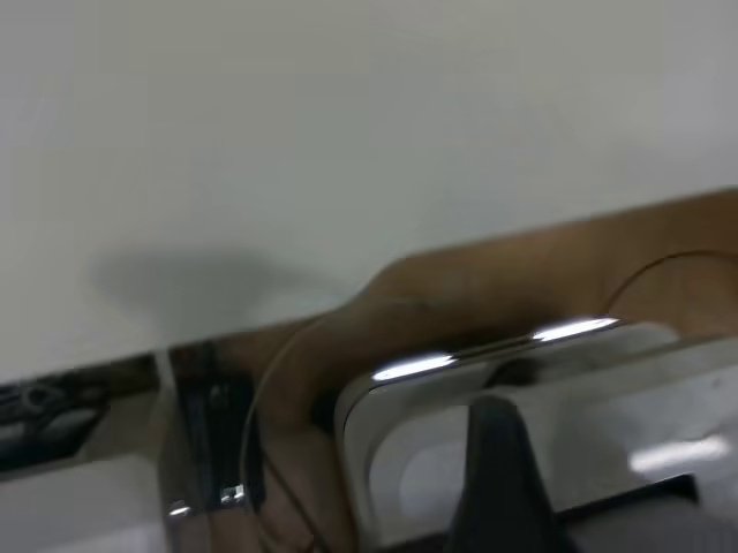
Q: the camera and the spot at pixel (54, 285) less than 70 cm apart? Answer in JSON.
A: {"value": true}
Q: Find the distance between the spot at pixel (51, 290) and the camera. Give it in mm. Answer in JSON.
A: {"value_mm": 418}
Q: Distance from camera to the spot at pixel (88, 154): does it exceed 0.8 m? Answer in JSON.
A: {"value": false}
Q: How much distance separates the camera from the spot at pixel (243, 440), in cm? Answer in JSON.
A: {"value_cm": 141.0}
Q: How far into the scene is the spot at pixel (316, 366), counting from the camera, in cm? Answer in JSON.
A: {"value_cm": 143.3}
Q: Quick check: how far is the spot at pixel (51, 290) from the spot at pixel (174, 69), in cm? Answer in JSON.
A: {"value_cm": 15.1}
